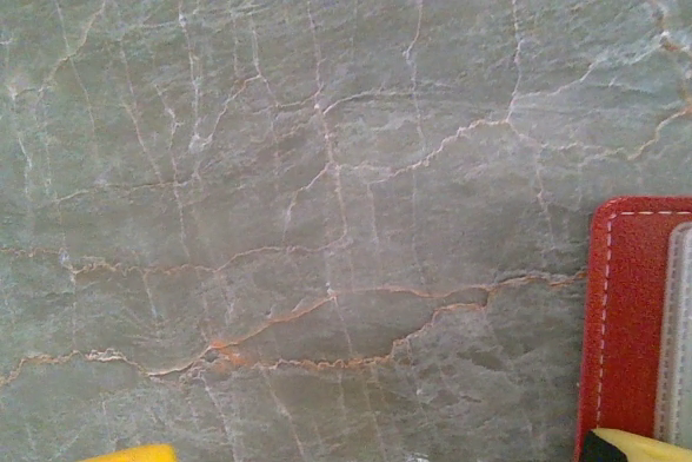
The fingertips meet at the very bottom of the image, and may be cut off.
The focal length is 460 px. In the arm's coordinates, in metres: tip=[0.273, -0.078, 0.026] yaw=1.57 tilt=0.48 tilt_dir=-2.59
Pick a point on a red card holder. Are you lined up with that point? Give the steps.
Red card holder: pixel (631, 229)
Spot straight below the gripper: (396, 426)
Error right in the picture ≈ 0.048 m
Error up in the picture ≈ 0.045 m
Picture right, in the arm's axes = (cos(yaw), sin(yaw)) = (cos(1.57), sin(1.57)) = (0.001, 1.000)
Picture up, in the arm's axes = (-sin(yaw), cos(yaw)) = (-1.000, 0.001)
Move = error right × picture right + error up × picture up = 0.048 × (0.001, 1.000) + 0.045 × (-1.000, 0.001) = (-0.045, 0.048) m
Goal = tip + move = (0.273, -0.078) + (-0.045, 0.048) = (0.228, -0.030) m
Distance to move = √((-0.045)² + 0.048²) = 0.066 m
Lined up (within 0.02 m)? 0.066 ≥ 0.02, so no
